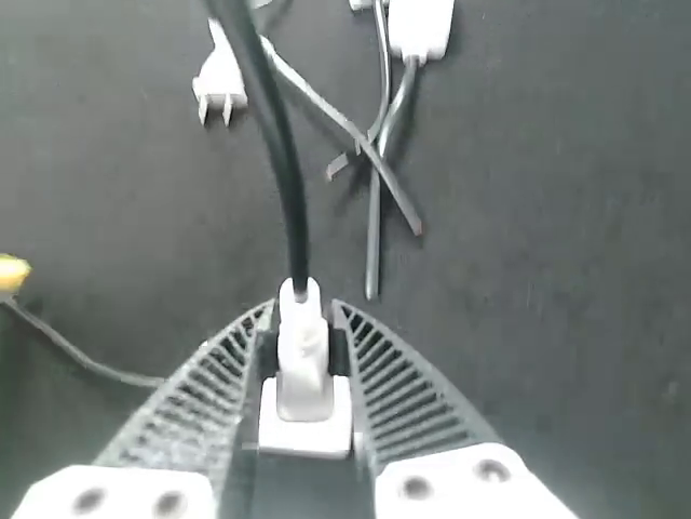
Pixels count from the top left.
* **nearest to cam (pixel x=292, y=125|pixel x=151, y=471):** Pixel x=151, y=471.
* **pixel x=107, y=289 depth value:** 0.198 meters.
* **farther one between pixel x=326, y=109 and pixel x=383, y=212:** Pixel x=326, y=109.
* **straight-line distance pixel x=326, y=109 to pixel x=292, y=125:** 0.018 meters.
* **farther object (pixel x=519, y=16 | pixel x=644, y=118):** Pixel x=519, y=16.
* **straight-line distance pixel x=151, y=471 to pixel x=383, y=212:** 0.140 meters.
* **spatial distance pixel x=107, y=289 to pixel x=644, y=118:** 0.230 meters.
